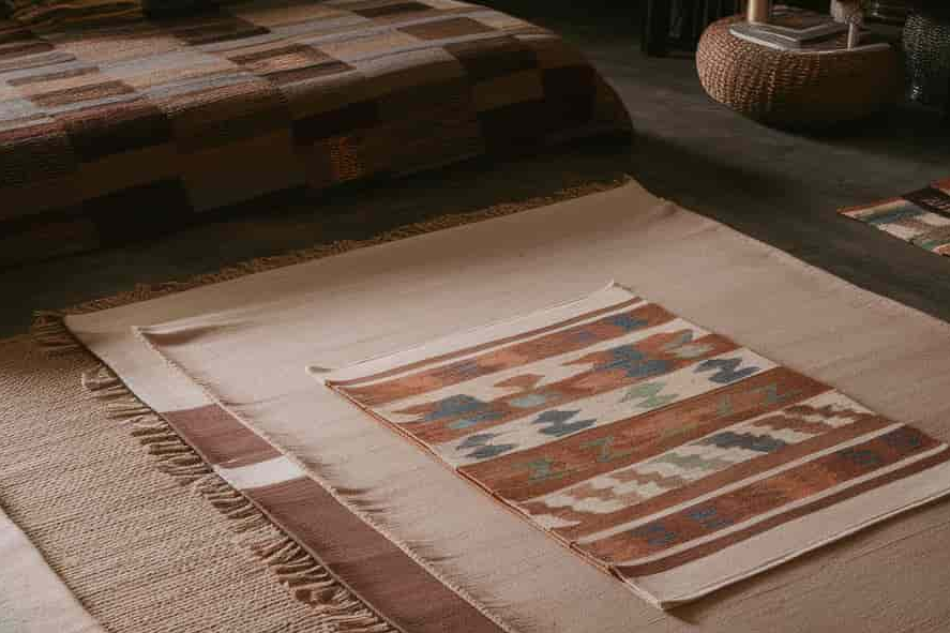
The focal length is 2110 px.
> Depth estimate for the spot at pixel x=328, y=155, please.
4.34 m
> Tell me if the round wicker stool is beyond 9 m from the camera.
no
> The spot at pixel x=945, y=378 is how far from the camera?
3.52 m
